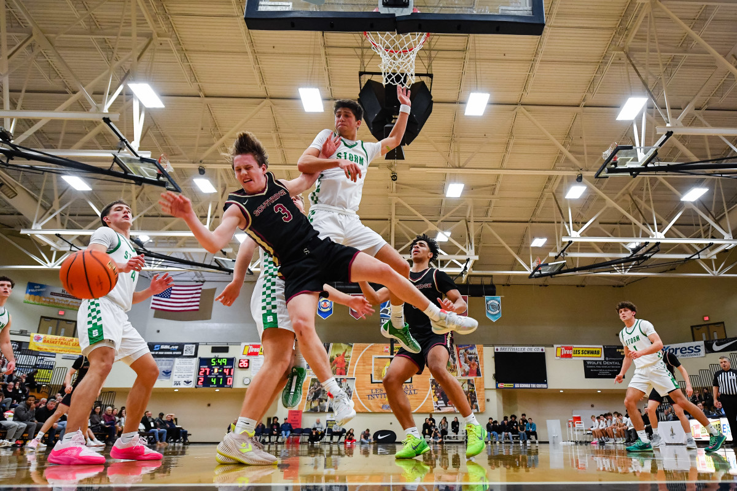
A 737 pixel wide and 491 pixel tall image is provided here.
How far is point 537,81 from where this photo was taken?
12.6m

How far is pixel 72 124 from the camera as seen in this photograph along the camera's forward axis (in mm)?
14445

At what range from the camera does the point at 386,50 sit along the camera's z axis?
7.02 m

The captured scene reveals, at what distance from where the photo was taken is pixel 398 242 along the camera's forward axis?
2216 cm

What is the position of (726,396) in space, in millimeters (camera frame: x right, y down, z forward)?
(6817, 2868, 9578)

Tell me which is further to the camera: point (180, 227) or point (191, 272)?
point (191, 272)

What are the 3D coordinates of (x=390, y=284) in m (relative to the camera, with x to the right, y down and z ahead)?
(0.13, 0.22, 2.86)

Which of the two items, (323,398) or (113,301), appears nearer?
(113,301)

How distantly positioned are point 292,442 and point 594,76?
15286mm

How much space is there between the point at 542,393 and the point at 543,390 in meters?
0.96

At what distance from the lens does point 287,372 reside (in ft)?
10.6

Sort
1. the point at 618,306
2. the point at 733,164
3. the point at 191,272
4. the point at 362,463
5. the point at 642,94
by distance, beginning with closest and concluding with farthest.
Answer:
the point at 362,463, the point at 618,306, the point at 733,164, the point at 642,94, the point at 191,272

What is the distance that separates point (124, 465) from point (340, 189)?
220cm

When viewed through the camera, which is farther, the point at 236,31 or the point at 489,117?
the point at 489,117

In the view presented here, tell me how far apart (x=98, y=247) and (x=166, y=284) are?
26.7 inches

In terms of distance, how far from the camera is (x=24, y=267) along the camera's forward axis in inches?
672

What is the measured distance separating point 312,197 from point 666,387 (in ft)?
17.6

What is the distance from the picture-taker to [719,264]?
2000 cm

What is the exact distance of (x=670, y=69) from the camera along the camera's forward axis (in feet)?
40.0

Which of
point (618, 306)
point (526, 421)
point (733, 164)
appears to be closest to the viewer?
point (618, 306)

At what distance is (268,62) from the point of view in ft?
39.8

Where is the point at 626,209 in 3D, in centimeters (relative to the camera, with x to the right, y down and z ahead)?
(919, -128, 1792)

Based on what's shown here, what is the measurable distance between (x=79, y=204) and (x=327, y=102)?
11393 millimetres
